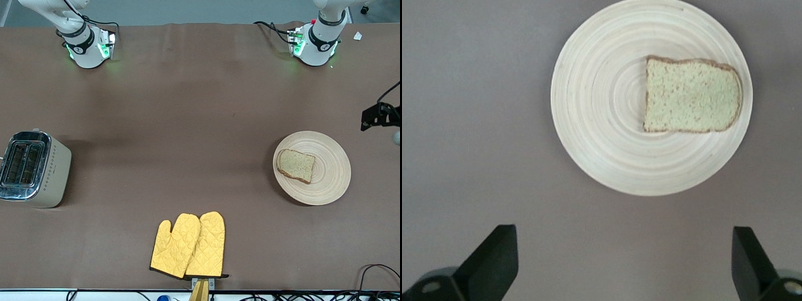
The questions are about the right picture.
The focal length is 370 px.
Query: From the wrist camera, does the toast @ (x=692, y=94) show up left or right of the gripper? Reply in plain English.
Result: Horizontally, the toast @ (x=692, y=94) is offset from the gripper to the right.
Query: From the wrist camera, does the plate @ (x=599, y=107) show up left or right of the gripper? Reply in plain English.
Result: Horizontally, the plate @ (x=599, y=107) is offset from the gripper to the left.
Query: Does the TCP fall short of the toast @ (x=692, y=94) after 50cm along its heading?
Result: no
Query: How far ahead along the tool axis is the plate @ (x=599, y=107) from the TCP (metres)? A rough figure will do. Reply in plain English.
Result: The approach depth from the fingertips to the plate @ (x=599, y=107) is about 0.41m.
